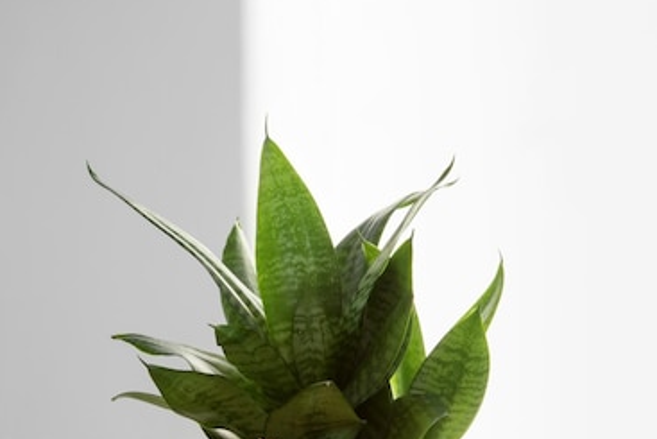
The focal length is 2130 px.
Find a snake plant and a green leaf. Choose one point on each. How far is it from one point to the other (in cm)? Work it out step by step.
Snake plant: pixel (321, 343), depth ~ 133.6 cm
Green leaf: pixel (290, 249), depth ~ 134.0 cm
Offset across the image ~ 6.2 cm
Depth offset = 134.0 - 133.6 = 0.4 cm
Straight-line distance = sqrt(offset across the image**2 + depth offset**2) = sqrt(6.2**2 + 0.4**2) = 6.2 cm
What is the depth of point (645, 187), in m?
1.61
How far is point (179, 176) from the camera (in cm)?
170.3
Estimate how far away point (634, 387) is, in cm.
160.9
